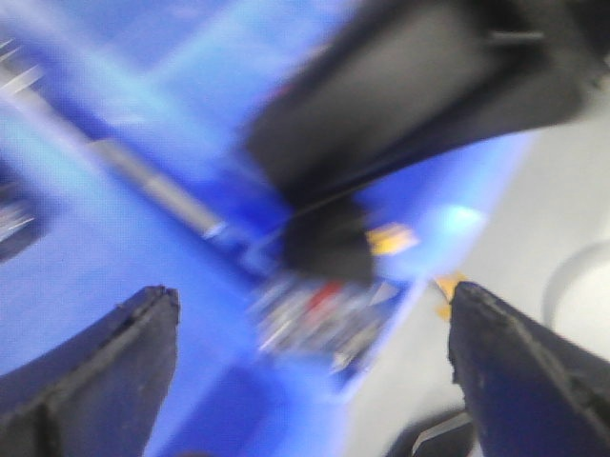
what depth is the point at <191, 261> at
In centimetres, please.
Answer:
22.1cm
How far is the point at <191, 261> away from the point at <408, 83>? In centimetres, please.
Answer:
14.1cm
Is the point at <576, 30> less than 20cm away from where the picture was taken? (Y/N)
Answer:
Y
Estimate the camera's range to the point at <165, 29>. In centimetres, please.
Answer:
41.8cm
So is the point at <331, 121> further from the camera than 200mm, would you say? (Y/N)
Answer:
N
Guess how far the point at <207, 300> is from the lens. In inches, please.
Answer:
8.6in
